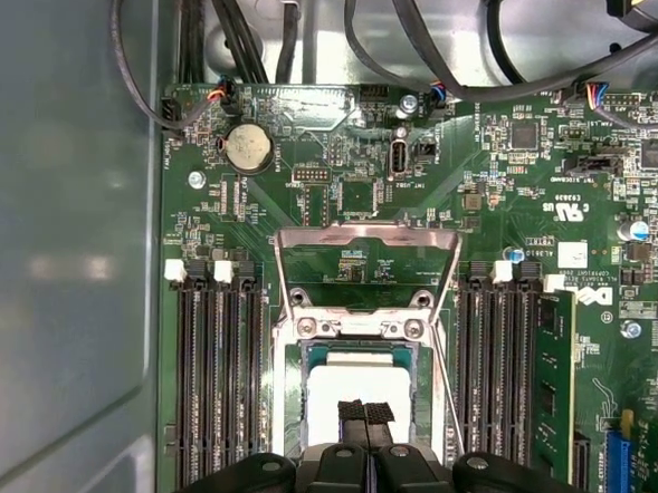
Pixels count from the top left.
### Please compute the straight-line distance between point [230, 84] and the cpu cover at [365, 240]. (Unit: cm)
8.8 cm

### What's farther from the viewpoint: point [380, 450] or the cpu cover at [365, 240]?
The cpu cover at [365, 240]

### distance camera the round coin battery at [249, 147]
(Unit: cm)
19.3 cm

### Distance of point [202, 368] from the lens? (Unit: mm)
195 mm

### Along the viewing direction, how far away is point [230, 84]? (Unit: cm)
18.5 cm

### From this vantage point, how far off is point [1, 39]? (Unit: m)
0.111 m

